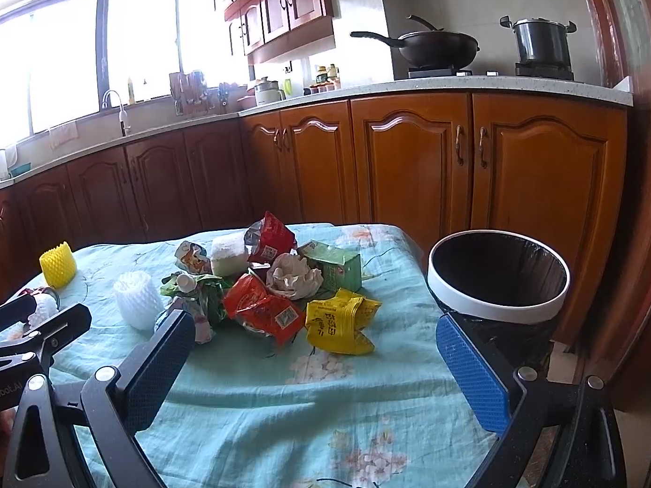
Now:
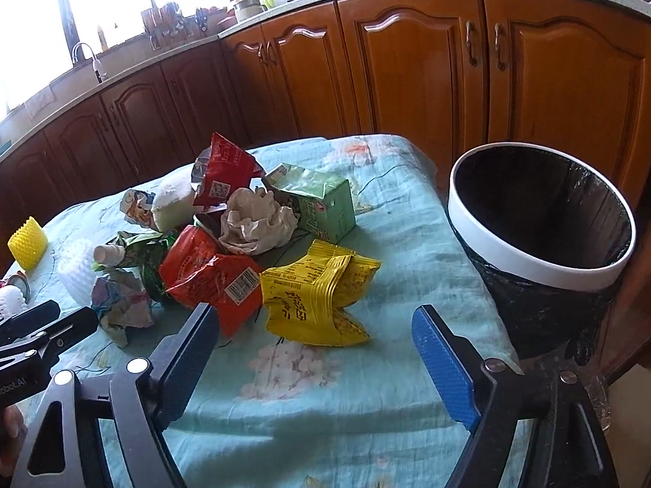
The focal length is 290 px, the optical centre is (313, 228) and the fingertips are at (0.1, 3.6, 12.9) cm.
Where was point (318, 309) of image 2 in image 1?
[345, 325]
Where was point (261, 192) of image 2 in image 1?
[299, 257]
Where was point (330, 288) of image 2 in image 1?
[353, 312]
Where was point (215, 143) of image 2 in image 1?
[268, 219]
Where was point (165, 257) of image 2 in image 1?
[224, 294]
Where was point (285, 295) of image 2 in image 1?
[324, 316]
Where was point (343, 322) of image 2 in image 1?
[359, 335]
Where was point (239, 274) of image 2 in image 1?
[283, 309]
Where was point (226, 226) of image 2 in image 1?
[271, 279]
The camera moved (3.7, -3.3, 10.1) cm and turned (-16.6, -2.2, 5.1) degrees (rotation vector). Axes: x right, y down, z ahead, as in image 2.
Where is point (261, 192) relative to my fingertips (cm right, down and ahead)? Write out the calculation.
In image 1: (299, 257)
Lens distortion: small
Corrected for the turn = (299, 257) rotated by (16.6, 2.2, -5.1) degrees = (309, 173)
Disparity in x = 309 − 261 = 48 px
Pixels from centre = 309 − 313 = -4 px
Depth = (focal length × move right − pixels from centre × move ahead) / disparity = (290 × 3.7 − (-4) × 10.1) / 48 = (1073 − (-40.4)) / 48 = 1113.4 / 48 = 23.2 cm
Right of the camera = (x − centre x) × depth / focal length = (261 − 313) × 23.2 / 290 = -4.2 cm
Down from the camera = (y − centre y) × depth / focal length = (192 − 228) × 23.2 / 290 = -2.9 cm
From the fingertips = (right, down, depth) − fingertips = (-4.2, -2.9, 23.2) − (0.1, 3.6, 12.9) = (-4.3, -6.5, 10.3) cm
Between the fingers? no
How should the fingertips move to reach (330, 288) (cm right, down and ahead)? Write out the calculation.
In image 1: (353, 312)
Lens distortion: small
Corrected for the turn = (353, 312) rotated by (16.6, 2.2, -5.1) degrees = (366, 222)
Disparity in y = 222 − 288 = -66 px
Pixels from centre = 222 − 228 = -6 px
Depth = (focal length × move down − pixels from centre × move ahead) / disparity = (290 × (-3.3) − (-6) × 10.1) / (-66) = (-957 − (-60.6)) / (-66) = -896.4 / (-66) = 13.6 cm
Right of the camera = (x − centre x) × depth / focal length = (330 − 313) × 13.6 / 290 = 0.8 cm
Down from the camera = (y − centre y) × depth / focal length = (288 − 228) × 13.6 / 290 = 2.8 cm
From the fingertips = (right, down, depth) − fingertips = (0.8, 2.8, 13.6) − (0.1, 3.6, 12.9) = (0.7, -0.8, 0.7) cm
Between the fingers? maybe
